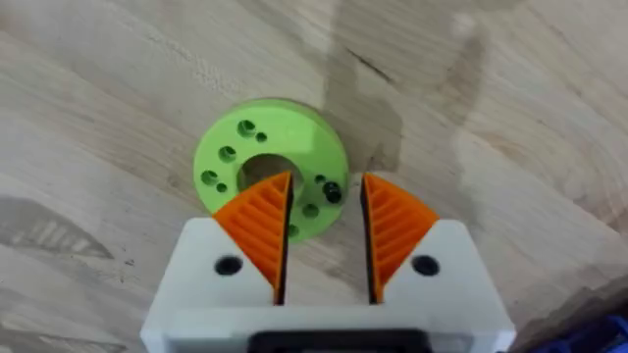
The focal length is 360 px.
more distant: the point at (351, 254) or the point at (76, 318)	point at (76, 318)
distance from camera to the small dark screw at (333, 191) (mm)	209
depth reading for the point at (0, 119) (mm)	213
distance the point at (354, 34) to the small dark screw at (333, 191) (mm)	86
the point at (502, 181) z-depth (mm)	217
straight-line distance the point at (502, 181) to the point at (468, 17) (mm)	99
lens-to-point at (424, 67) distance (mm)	188
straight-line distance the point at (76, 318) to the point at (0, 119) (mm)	171
